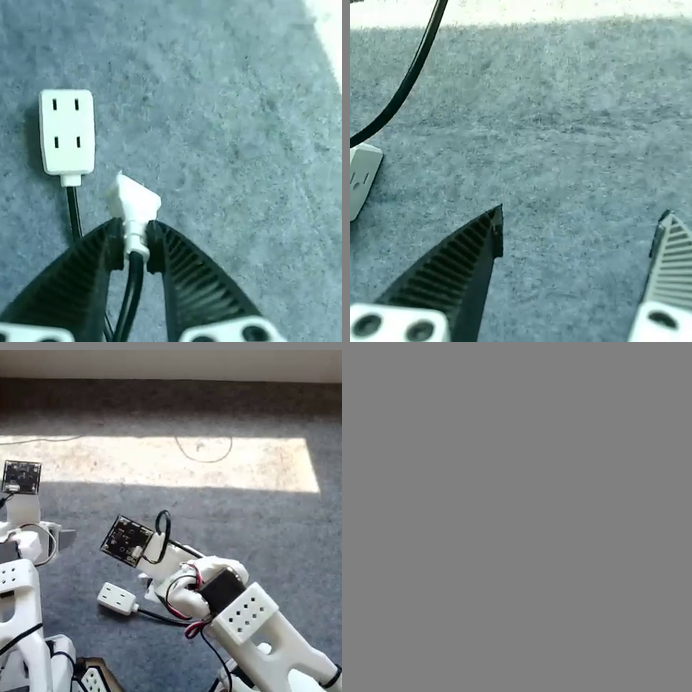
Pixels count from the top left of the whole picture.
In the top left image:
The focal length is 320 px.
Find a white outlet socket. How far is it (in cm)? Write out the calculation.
Pixel: (67, 131)
Edges: (66, 89), (68, 175)
Span in pixels = √((68 − 66)² + (175 − 89)²) = 86 px
Real span ≈ 4.8 cm
Depth = focal length × real span / span in pixels = 320 × 4.8 / 86 = 17.9 cm
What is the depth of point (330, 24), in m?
0.234
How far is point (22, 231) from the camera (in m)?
0.189
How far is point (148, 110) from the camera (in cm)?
20.5
